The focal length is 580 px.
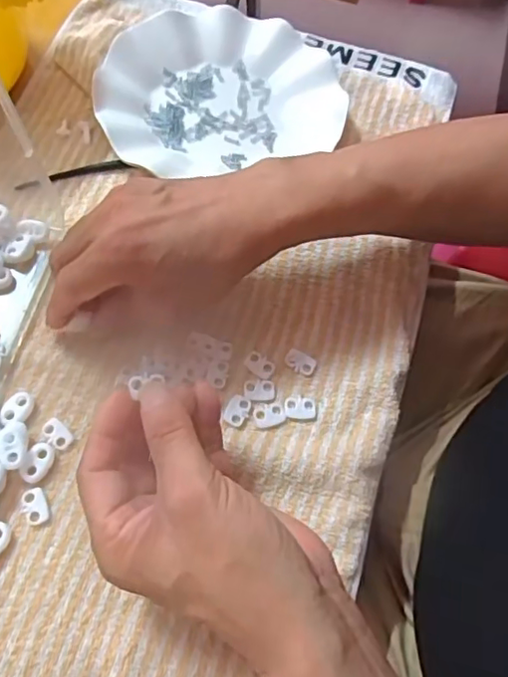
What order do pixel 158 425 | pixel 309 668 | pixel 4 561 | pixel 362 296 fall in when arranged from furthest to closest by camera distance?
pixel 362 296 → pixel 4 561 → pixel 158 425 → pixel 309 668

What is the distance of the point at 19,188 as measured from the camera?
38.0 centimetres

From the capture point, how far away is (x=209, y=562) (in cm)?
22.7

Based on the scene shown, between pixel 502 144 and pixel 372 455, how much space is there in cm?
18.9

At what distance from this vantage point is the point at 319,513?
0.33 meters

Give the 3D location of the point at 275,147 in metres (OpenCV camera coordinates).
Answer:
(0.013, -0.143, 0.429)

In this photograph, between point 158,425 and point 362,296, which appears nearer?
point 158,425

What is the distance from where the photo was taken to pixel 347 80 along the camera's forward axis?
0.48 m

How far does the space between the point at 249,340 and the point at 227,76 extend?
232mm

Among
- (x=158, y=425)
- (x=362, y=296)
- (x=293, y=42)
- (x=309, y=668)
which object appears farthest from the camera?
(x=293, y=42)

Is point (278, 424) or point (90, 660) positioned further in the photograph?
point (278, 424)

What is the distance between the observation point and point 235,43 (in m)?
0.46

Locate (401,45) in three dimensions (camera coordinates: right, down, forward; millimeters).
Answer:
(308, -638, 1274)

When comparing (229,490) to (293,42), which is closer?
(229,490)

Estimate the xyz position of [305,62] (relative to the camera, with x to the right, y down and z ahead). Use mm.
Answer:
(37, -221, 458)

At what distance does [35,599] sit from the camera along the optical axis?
11.26 inches

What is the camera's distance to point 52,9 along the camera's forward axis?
0.49 metres

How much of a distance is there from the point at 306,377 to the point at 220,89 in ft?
0.80

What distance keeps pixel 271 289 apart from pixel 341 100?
16.4cm

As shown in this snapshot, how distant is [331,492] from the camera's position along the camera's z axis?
1.099 feet

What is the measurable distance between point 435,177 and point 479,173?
0.02 m

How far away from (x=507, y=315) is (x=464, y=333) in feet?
0.13

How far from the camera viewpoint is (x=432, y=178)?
13.03 inches
